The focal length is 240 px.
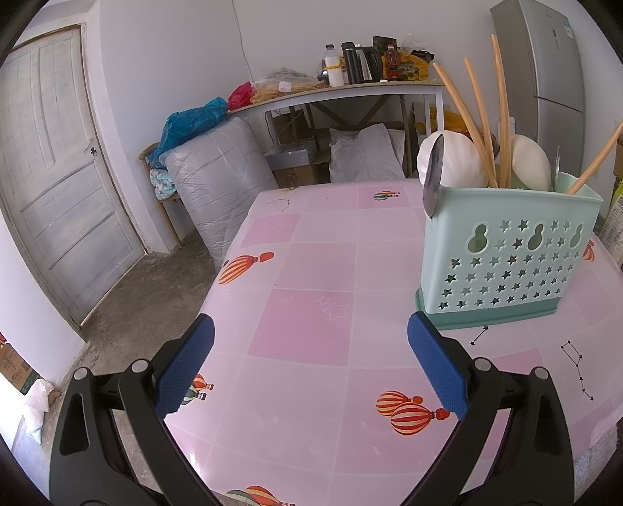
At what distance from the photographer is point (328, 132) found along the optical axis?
62.43 inches

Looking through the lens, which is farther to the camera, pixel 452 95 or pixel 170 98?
pixel 170 98

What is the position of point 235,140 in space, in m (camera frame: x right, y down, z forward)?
(-0.334, -0.493, 0.945)

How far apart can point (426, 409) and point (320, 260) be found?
229mm

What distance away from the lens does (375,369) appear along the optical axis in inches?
7.47

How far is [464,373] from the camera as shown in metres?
0.059

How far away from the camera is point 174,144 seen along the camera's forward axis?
34.44 inches

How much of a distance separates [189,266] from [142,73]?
1359 mm

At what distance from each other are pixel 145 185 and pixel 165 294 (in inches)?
27.24

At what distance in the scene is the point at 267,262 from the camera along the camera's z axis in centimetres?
34.4

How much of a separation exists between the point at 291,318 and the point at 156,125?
1644 millimetres

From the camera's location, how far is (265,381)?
0.647 feet

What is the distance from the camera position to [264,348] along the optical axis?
0.228 meters

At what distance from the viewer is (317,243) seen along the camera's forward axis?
359 millimetres

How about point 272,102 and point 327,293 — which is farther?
point 272,102

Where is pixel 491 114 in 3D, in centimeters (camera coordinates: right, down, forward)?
(165.9, -126.7, 149.2)

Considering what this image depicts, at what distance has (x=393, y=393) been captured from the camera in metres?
0.167

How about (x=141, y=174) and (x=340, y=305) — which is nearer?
(x=340, y=305)

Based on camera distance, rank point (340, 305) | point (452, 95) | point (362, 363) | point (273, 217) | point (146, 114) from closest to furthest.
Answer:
point (452, 95) < point (362, 363) < point (340, 305) < point (273, 217) < point (146, 114)

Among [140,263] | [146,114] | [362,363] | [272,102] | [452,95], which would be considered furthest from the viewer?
[140,263]

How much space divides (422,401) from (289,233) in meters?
0.313

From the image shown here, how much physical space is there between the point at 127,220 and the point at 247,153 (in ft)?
3.672

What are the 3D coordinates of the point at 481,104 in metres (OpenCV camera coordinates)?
(0.142, -0.123, 0.136)
